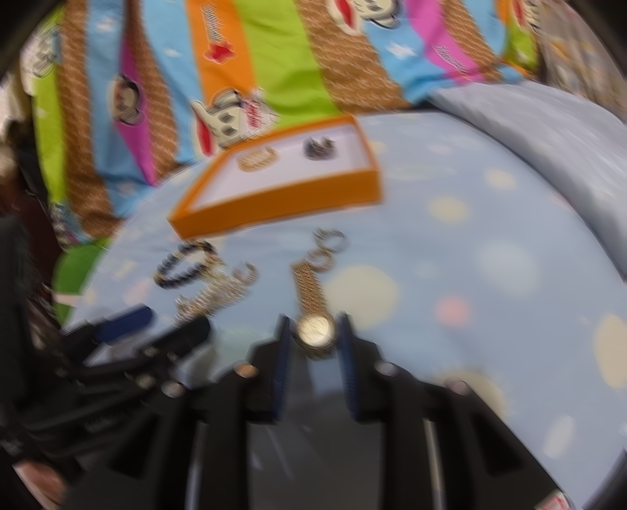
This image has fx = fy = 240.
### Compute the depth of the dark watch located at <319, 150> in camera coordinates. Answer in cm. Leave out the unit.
28.2

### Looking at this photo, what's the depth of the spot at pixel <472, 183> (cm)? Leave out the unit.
18.7

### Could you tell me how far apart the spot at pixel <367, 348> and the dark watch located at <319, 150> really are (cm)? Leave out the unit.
26.0

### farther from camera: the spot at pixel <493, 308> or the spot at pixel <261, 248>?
spot at pixel <261, 248>

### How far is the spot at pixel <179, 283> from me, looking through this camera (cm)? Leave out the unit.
19.7

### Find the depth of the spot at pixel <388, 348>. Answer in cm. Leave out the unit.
11.7

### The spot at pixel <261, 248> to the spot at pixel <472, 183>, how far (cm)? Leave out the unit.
20.4

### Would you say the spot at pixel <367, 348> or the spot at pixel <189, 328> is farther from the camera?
spot at pixel <189, 328>

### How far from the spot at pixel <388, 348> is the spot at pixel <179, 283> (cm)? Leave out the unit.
18.3

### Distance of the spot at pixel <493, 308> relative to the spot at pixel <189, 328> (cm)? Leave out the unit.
17.6

